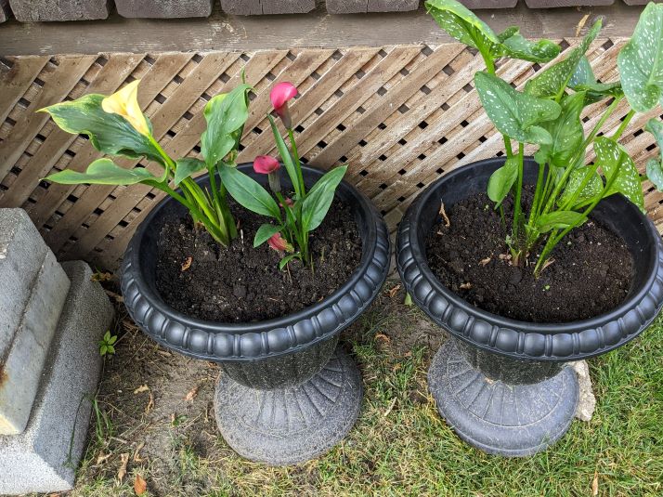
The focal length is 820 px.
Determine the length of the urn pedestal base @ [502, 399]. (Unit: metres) about 0.250 m
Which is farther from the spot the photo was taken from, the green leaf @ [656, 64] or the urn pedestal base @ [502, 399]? the urn pedestal base
